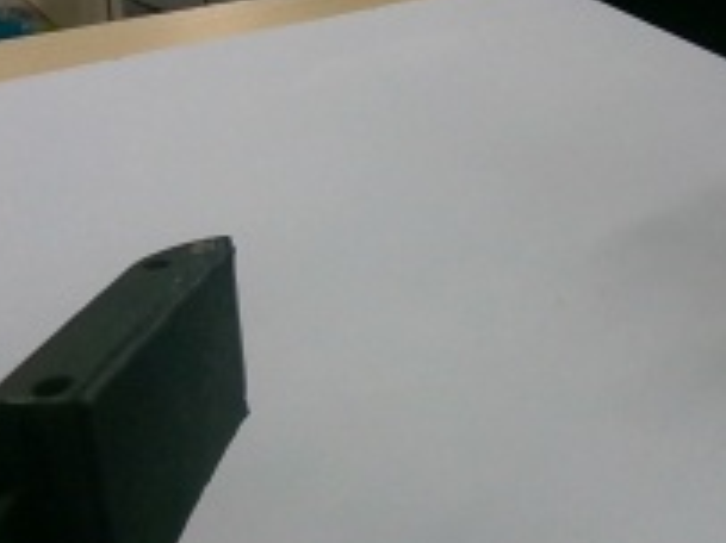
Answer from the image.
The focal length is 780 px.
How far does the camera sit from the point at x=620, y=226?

15.4 inches

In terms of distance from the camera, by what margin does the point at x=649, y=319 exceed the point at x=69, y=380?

10.4 inches

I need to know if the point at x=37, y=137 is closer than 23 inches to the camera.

yes

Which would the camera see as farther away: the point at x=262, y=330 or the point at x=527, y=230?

the point at x=527, y=230

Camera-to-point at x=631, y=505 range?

10.3 inches

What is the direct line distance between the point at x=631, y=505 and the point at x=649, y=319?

4.0 inches

